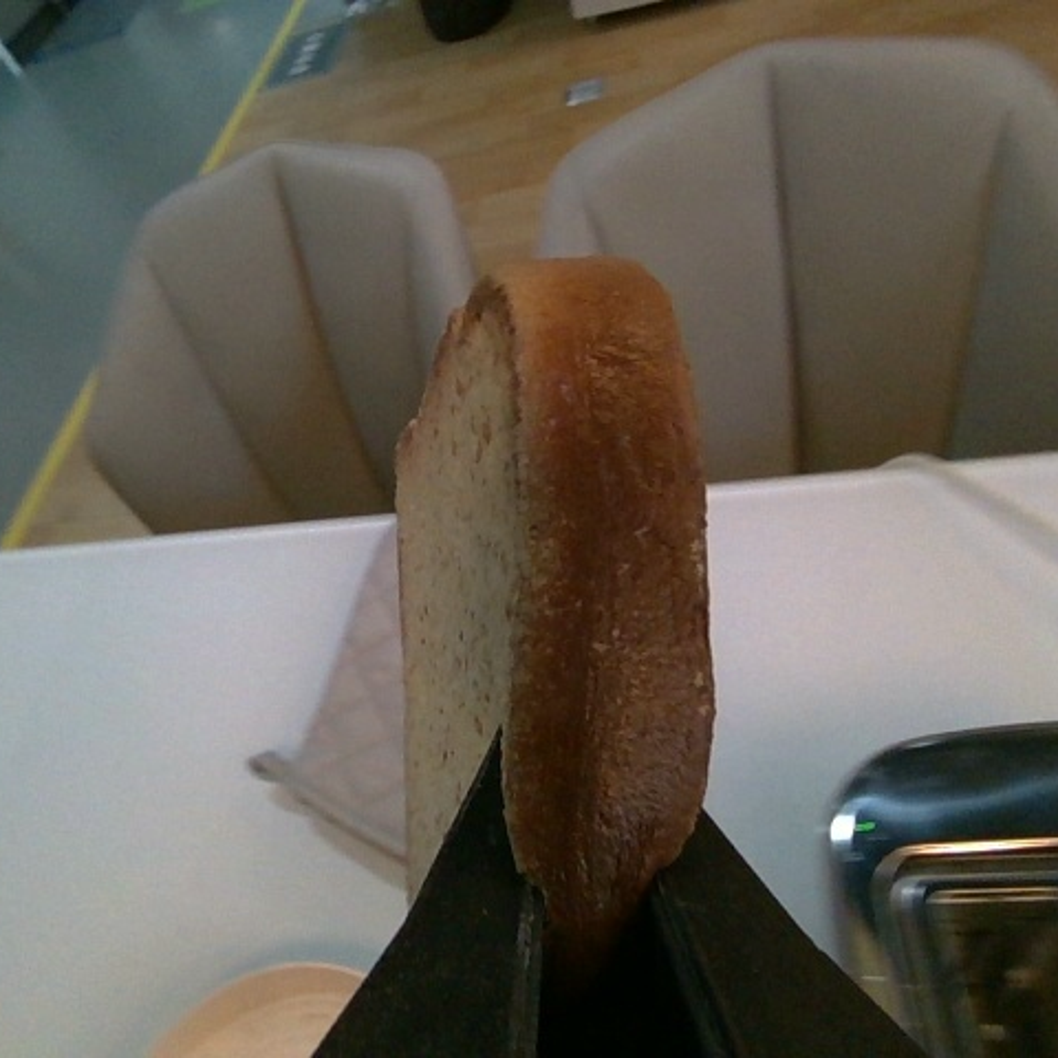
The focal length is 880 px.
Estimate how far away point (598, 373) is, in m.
0.078
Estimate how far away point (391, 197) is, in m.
0.743
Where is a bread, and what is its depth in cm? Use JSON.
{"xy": [552, 490], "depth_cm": 7.3}
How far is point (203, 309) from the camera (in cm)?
86.3
